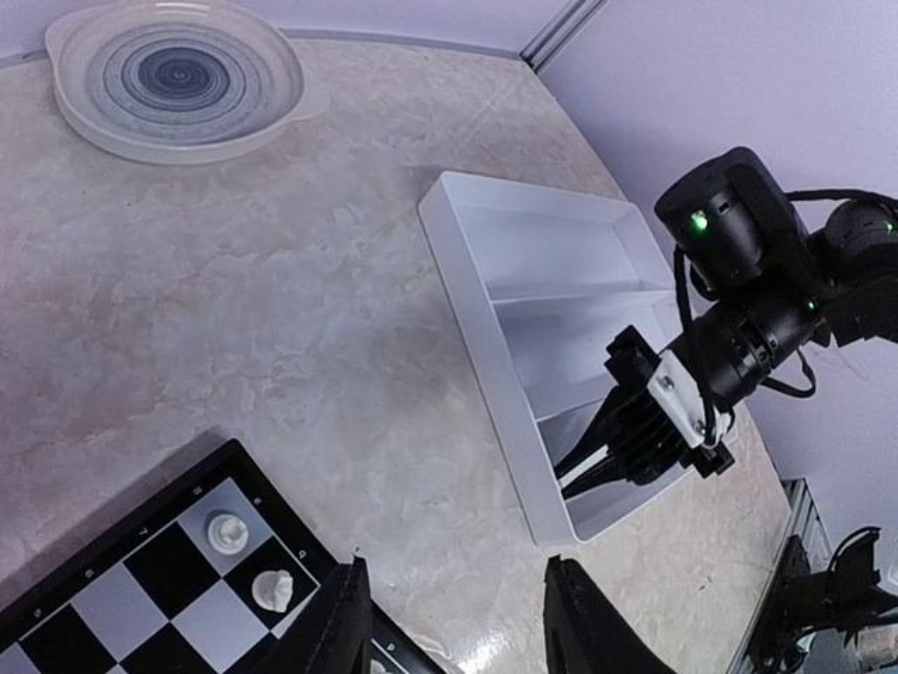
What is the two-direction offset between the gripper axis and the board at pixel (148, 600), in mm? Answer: 127 millimeters left; 81 millimeters down.
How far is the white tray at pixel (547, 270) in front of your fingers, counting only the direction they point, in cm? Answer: 33.5 centimeters.
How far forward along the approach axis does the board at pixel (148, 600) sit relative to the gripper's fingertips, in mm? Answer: 34 millimeters.
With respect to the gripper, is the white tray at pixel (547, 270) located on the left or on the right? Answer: Right.
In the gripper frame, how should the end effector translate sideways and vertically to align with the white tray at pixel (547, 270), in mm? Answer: 83 millimeters right; 43 millimeters down.
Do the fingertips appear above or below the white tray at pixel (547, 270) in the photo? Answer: Below.
